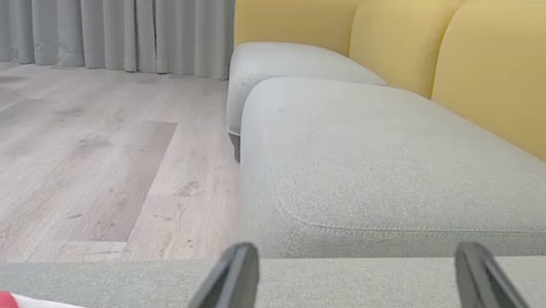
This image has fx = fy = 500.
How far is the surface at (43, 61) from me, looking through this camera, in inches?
About 139.9 in.

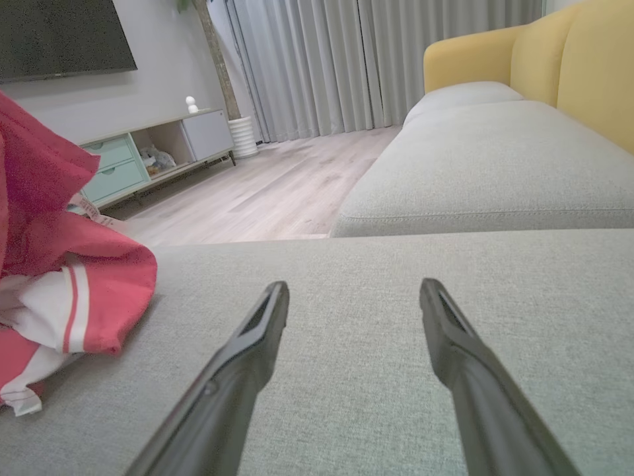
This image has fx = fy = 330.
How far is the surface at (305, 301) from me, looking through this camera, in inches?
About 11.0 in.

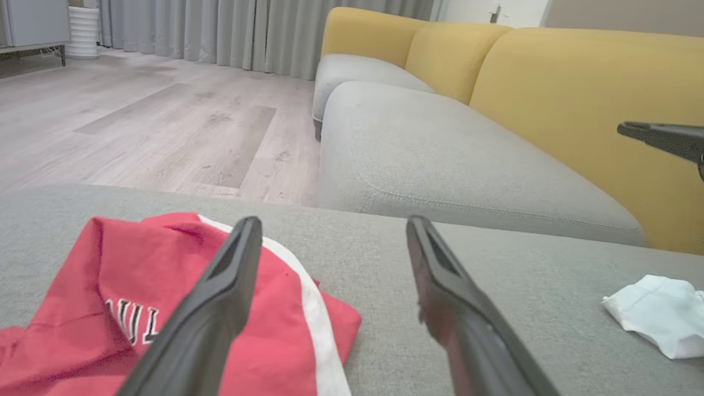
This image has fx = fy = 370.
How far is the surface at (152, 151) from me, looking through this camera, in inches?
About 53.4 in.

